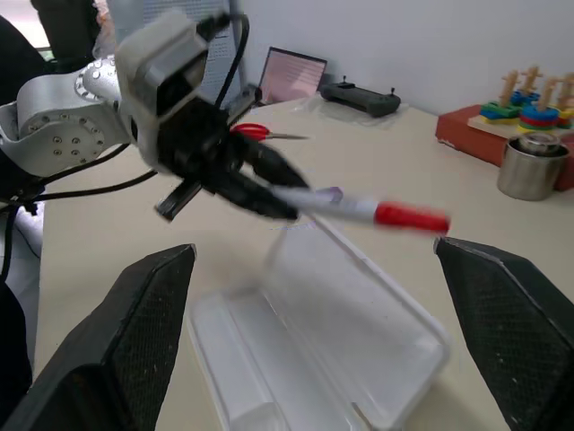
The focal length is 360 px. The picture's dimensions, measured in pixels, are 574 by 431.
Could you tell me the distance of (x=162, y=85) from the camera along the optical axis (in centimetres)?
17.8

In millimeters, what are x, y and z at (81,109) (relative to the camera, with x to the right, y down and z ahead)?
(-143, -76, 250)

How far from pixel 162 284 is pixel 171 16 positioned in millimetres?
158

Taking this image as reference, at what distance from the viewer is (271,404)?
27.4 centimetres

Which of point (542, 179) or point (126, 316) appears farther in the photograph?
point (542, 179)

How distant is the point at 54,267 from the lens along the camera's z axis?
42.9 cm

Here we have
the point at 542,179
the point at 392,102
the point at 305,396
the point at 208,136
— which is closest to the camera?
the point at 208,136

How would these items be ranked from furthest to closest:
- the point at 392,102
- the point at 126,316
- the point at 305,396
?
1. the point at 392,102
2. the point at 305,396
3. the point at 126,316

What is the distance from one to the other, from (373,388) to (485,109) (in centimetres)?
51.5

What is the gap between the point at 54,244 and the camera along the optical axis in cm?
46.6

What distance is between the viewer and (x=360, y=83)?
0.97 meters

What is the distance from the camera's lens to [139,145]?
236mm

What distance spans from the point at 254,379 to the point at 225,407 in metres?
0.03

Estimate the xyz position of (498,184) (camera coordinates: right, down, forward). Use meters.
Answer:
(0.322, -0.046, 0.525)

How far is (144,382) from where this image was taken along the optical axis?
0.222ft

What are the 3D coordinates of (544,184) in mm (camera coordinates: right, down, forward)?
(358, -42, 479)

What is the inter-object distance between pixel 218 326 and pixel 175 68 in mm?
241

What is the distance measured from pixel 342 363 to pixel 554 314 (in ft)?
0.81

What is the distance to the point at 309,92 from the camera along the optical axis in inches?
43.19

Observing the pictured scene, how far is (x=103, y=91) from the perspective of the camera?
0.829ft

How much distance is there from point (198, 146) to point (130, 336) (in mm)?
178

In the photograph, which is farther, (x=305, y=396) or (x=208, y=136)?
(x=305, y=396)

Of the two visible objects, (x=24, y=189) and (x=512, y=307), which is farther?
(x=24, y=189)
